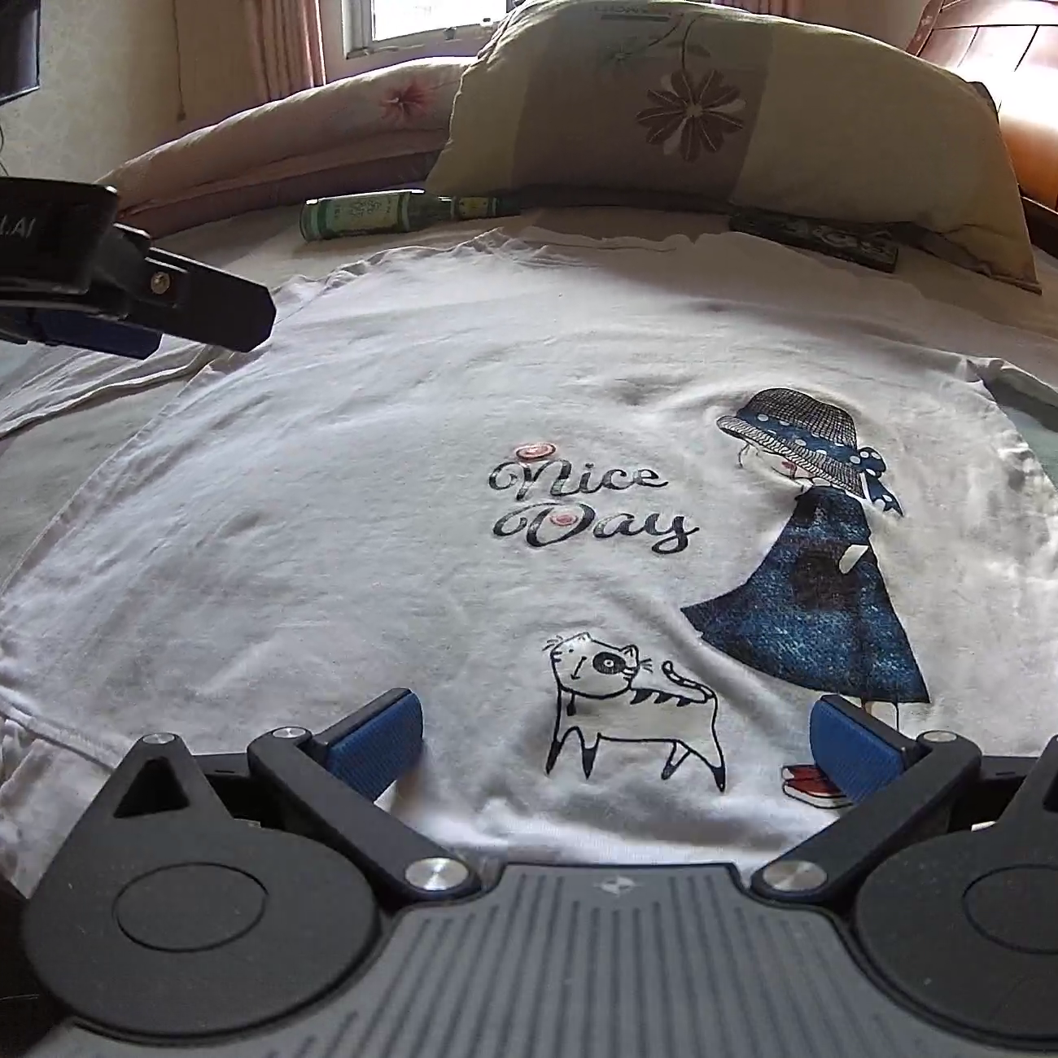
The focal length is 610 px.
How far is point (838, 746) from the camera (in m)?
0.123
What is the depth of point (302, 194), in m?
0.761
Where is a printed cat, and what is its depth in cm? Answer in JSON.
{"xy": [631, 707], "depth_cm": 15.4}
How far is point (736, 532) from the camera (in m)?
0.203
